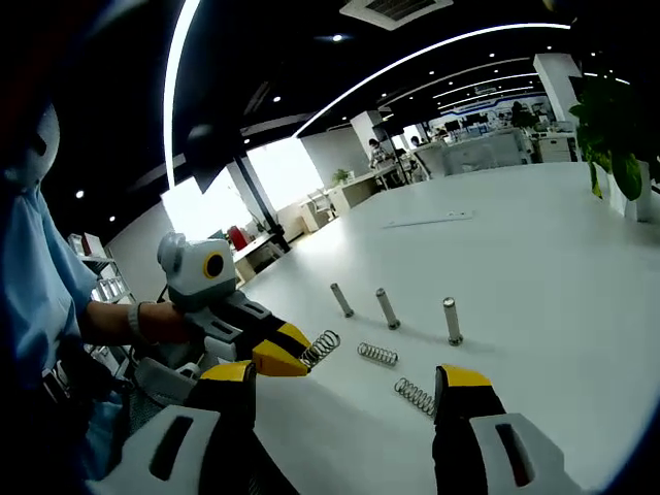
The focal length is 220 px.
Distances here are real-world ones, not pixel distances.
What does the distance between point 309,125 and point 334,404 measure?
17.879 ft

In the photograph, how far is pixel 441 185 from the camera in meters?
0.828

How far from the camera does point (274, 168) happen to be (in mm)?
4292

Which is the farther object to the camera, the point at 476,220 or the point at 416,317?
the point at 476,220

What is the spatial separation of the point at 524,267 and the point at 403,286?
0.197m

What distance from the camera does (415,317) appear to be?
0.883 feet

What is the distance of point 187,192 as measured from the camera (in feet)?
11.063

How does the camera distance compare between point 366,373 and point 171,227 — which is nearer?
point 366,373

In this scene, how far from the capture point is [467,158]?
86.0 centimetres

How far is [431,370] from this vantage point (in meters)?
0.187

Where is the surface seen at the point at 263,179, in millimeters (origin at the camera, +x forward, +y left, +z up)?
(4193, 1599, 1739)

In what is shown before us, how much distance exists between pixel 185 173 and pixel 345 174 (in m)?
3.287

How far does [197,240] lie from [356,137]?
5.908 m

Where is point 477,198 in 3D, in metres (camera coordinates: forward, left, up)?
(0.521, -0.400, 0.184)

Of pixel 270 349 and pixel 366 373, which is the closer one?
pixel 270 349

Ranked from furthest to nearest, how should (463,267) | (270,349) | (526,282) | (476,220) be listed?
1. (476,220)
2. (463,267)
3. (526,282)
4. (270,349)

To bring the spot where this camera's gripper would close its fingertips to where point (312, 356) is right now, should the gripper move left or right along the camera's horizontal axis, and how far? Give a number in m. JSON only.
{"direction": "left", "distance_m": 0.027}

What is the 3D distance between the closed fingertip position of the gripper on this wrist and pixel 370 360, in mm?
129

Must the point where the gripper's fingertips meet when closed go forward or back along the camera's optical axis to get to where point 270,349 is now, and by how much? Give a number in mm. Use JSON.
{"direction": "forward", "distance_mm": 43}

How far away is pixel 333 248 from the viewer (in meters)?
0.700

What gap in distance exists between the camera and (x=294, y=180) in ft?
14.901

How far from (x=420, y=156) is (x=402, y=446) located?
2028mm

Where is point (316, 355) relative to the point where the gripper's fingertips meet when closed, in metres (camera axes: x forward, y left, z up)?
(0.047, 0.024, -0.017)

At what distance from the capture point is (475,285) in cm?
25.8

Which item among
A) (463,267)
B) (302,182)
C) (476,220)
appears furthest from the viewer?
(302,182)

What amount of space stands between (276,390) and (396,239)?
0.421m

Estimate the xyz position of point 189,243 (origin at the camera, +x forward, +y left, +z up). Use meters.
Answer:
(0.177, 0.147, 0.018)
